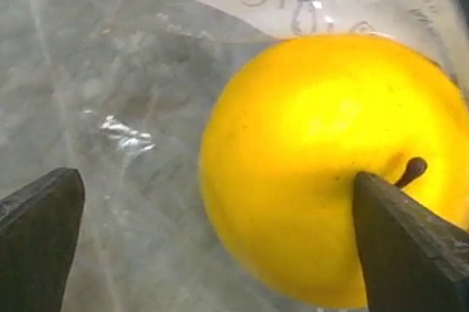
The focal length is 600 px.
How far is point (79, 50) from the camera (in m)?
0.221
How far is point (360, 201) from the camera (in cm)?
14.7
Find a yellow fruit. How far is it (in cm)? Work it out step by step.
Pixel: (335, 105)
Opposite edges: (226, 247), (444, 74)
Size in the image = sqrt((444 - 226)^2 + (247 - 74)^2) = 278 px
Actual size: about 7.6 cm
Depth = focal length * actual size / size in the image = 600 * 7.6 / 278 = 16.4 cm
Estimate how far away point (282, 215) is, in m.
0.154
